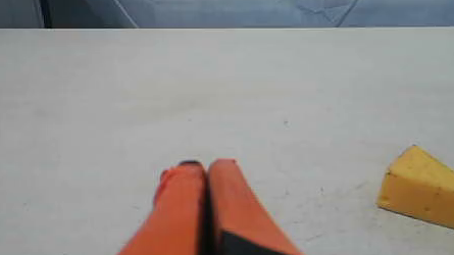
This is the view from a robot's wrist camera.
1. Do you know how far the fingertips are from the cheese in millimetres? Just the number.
291
